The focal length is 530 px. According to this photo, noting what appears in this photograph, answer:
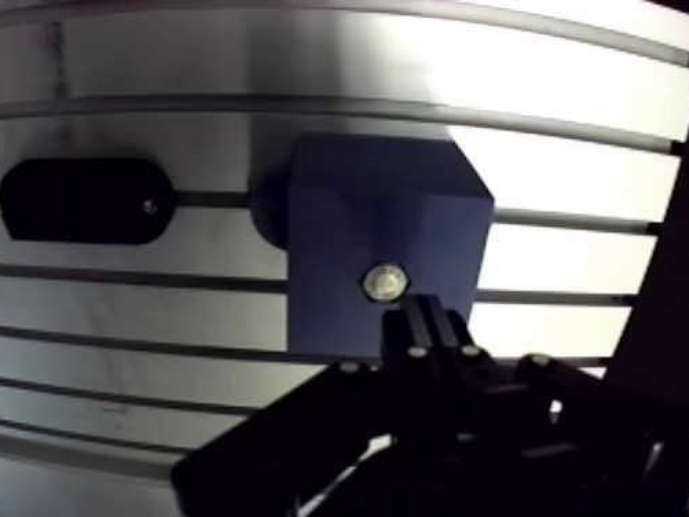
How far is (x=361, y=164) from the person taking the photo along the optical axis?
205mm

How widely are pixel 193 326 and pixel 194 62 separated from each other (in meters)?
0.151

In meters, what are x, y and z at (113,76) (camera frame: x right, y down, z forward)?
(-0.109, -0.087, 0.223)

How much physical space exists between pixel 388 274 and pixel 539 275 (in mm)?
126

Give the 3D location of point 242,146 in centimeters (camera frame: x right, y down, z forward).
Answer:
(-4.8, -5.3, 24.4)

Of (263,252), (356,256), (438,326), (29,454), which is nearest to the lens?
(438,326)

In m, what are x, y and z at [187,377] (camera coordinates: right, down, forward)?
(-0.099, 0.075, 0.318)

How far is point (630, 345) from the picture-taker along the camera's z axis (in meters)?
1.566

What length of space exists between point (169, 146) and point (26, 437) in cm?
29.0

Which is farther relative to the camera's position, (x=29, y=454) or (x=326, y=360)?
(x=29, y=454)

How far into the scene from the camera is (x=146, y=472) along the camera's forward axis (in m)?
0.363

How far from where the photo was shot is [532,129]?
9.70 inches

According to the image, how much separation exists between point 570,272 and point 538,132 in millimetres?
86

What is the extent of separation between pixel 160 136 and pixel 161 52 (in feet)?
0.137

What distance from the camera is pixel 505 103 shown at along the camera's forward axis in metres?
0.234

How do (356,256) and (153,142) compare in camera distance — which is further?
(153,142)

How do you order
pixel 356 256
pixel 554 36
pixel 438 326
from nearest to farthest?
pixel 438 326, pixel 356 256, pixel 554 36

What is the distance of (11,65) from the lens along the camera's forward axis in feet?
0.708

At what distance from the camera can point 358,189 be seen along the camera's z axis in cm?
18.4

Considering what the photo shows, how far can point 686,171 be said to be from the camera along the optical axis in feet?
4.170

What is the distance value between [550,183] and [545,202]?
0.011 metres

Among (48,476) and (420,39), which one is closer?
(420,39)

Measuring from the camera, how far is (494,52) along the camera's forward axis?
8.74 inches
